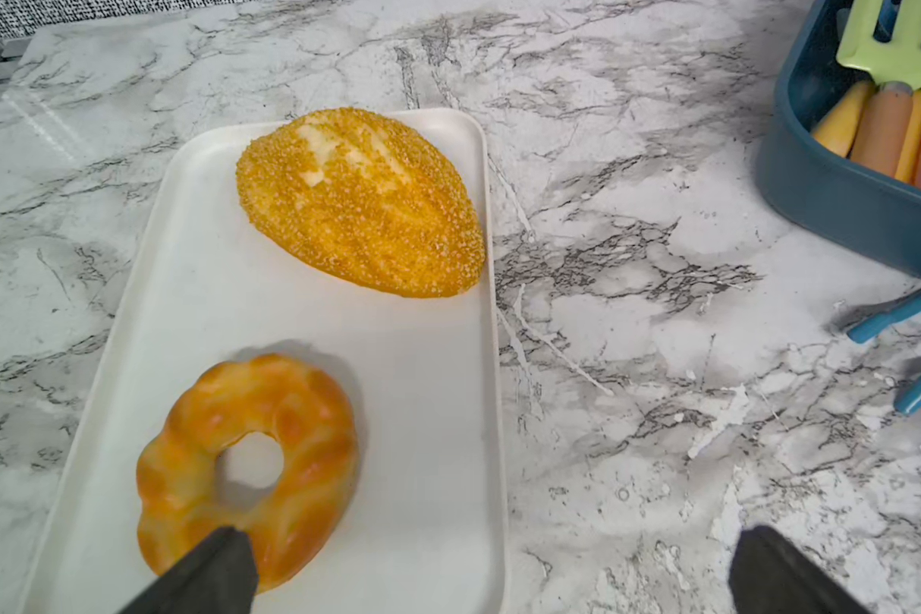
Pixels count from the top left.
The teal storage box at (862,209) is placed, relative to the doughnut at (271,396), to the right in this shot.
In this photo, the way the teal storage box at (862,209) must go, left or right, to reach the white tray at (392,605) is left.
Vertical direction of the doughnut at (271,396) from the teal storage box at (862,209) in the frame: down
